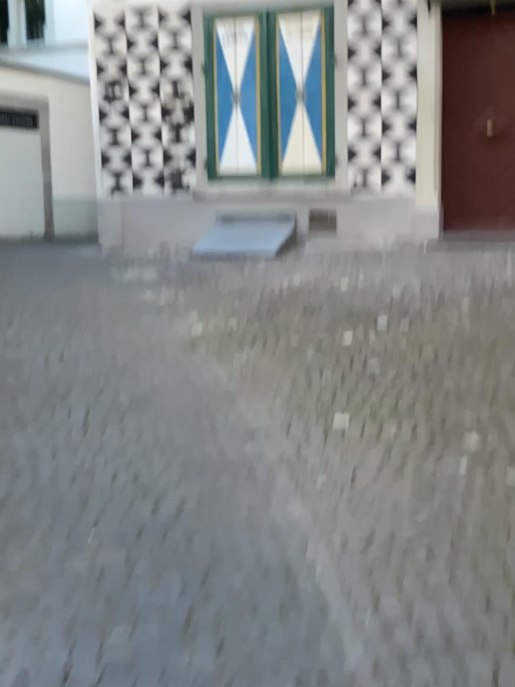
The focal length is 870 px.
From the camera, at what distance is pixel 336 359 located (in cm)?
492

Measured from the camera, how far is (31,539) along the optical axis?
9.19 ft

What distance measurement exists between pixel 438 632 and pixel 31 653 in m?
1.05

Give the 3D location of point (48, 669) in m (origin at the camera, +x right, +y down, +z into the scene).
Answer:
(-0.50, 0.78, 2.15)

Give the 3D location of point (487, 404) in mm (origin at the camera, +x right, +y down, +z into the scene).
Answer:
(1060, 281, 4023)

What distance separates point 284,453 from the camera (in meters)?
3.61

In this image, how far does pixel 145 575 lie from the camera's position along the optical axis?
2.61m

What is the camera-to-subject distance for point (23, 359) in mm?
4925

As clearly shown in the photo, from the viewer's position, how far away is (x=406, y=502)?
3101 millimetres

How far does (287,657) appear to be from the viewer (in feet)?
7.39

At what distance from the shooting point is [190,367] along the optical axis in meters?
4.87

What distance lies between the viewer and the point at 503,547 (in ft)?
9.01

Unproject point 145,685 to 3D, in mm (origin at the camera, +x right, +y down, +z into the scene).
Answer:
(-264, 805, 2108)
